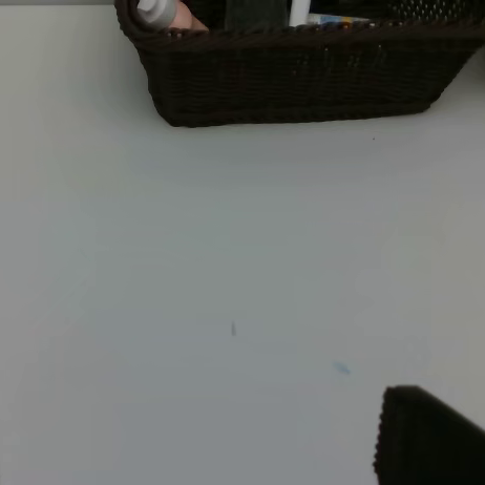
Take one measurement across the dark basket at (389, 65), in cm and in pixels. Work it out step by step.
Actual span ~ 22.7 cm
Edge pixels: (143, 63), (464, 63)
Span in pixels = 464 - 143 = 321 px
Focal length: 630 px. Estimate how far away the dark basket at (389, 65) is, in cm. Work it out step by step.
Distance from the camera = focal length * actual span / span in pixels = 630 * 22.7 / 321 = 44.6 cm
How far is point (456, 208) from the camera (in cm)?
48.6
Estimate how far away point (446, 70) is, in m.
0.464
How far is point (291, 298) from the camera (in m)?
0.440
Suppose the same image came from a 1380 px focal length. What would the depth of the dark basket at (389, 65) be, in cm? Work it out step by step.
Distance from the camera = focal length * actual span / span in pixels = 1380 * 22.7 / 321 = 97.6 cm
